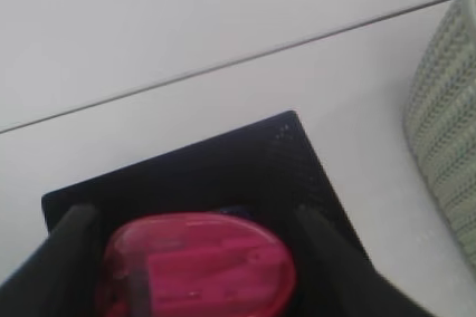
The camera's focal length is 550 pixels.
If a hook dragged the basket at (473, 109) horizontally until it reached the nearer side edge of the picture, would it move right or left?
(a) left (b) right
(b)
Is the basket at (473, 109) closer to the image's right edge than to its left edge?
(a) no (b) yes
(b)
